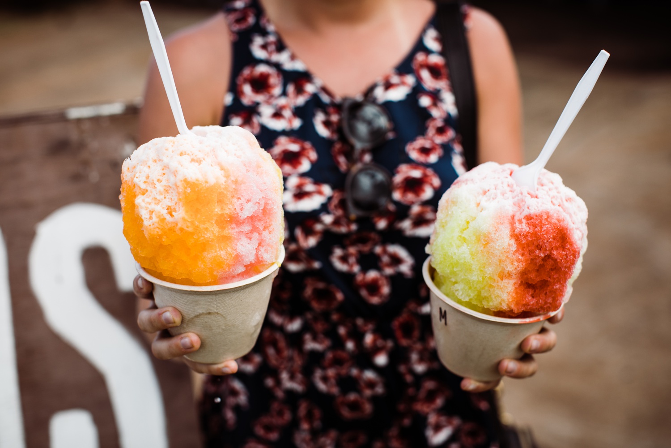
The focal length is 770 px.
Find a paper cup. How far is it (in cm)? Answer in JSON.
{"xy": [218, 313], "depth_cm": 60.8}
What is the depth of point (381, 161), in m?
0.807
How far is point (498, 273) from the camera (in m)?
0.598
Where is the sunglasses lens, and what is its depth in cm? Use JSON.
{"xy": [370, 189], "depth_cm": 78.5}
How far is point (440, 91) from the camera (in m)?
0.839
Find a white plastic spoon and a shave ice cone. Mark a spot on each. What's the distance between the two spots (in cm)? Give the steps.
White plastic spoon: pixel (562, 123), depth ≈ 58.3 cm
Shave ice cone: pixel (206, 233), depth ≈ 57.6 cm
Offset in the image plane ≈ 27.9 cm
Depth offset = 58.3 − 57.6 = 0.7 cm
Straight-line distance = √(offset in the image plane² + depth offset²) = √(27.9² + 0.7²) = 27.9 cm
